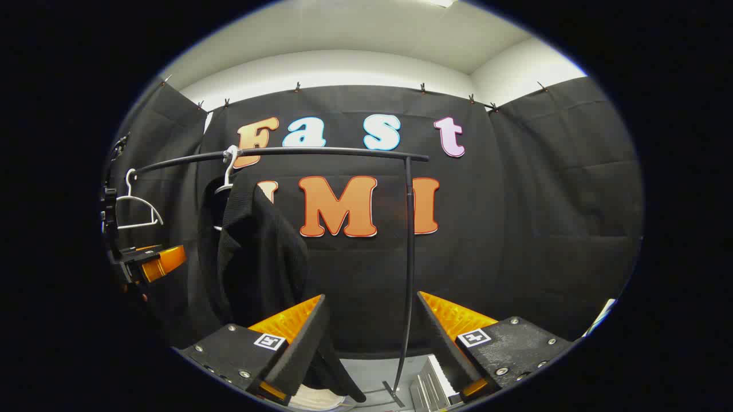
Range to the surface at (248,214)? 227 mm.
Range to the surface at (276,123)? 895 mm.
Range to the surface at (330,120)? 914 mm.
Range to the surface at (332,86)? 918 mm.
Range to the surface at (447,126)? 924 mm.
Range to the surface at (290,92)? 904 mm.
